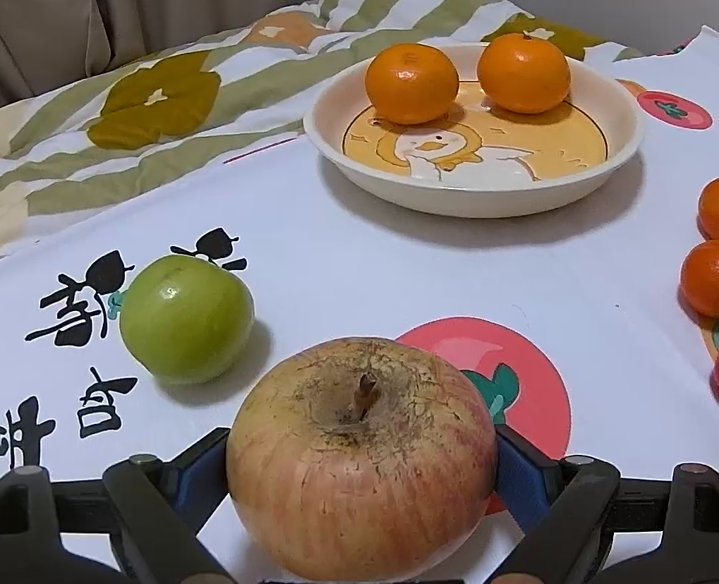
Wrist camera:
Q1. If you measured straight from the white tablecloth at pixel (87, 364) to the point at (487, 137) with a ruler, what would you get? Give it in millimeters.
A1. They're about 256 millimeters apart.

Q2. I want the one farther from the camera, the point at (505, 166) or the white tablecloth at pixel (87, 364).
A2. It's the point at (505, 166).

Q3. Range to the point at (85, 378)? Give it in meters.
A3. Roughly 0.222 meters from the viewpoint.

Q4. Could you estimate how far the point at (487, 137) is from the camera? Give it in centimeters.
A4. Roughly 30.5 centimeters.

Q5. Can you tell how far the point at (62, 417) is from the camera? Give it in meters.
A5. Approximately 0.207 meters.

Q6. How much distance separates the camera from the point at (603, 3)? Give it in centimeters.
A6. About 97.5 centimeters from the camera.

